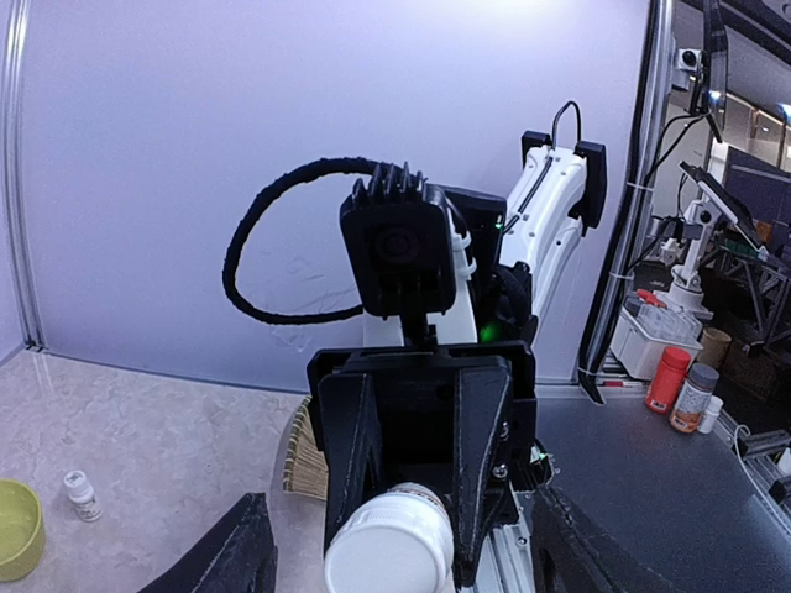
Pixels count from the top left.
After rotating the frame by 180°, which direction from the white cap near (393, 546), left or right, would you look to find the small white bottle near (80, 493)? right
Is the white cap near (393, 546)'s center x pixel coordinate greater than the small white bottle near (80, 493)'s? yes
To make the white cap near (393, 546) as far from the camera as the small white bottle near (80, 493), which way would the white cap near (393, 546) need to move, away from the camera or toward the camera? away from the camera
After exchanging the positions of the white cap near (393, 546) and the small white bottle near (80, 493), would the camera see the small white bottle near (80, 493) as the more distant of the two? no
